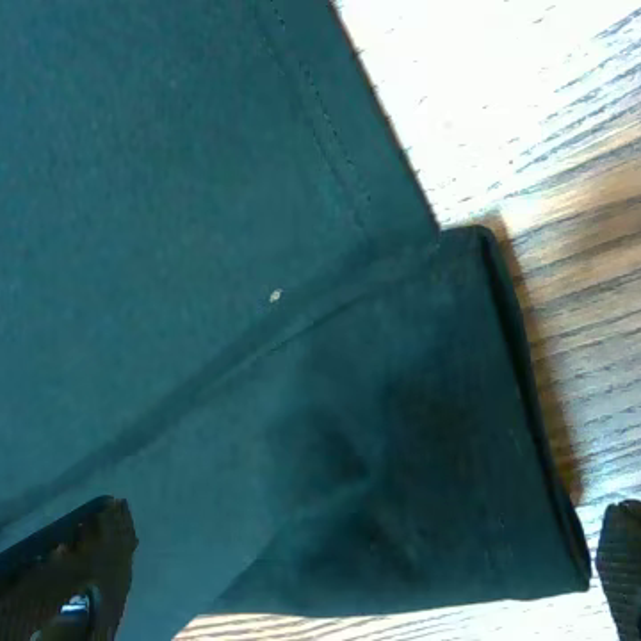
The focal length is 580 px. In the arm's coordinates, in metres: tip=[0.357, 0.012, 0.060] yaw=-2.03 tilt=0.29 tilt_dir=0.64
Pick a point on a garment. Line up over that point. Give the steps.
Garment: pixel (150, 308)
Where the gripper would land: (432, 374)
Error right in the picture ≈ -0.088 m
Error up in the picture ≈ 0.012 m
Picture right, in the arm's axes = (cos(yaw), sin(yaw)) = (cos(-2.03), sin(-2.03)) = (-0.443, -0.896)
Picture up, in the arm's axes = (-sin(yaw), cos(yaw)) = (0.896, -0.443)
Move = error right · picture right + error up · picture up = -0.088 · (-0.443, -0.896) + 0.012 · (0.896, -0.443) = (0.050, 0.074) m
Target = tip + move = (0.357, 0.012) + (0.050, 0.074) = (0.407, 0.086) m
Length of the move = √(0.050² + 0.074²) = 0.089 m
Lined up before the move (within 0.02 m)? 0.089 ≥ 0.02, so no
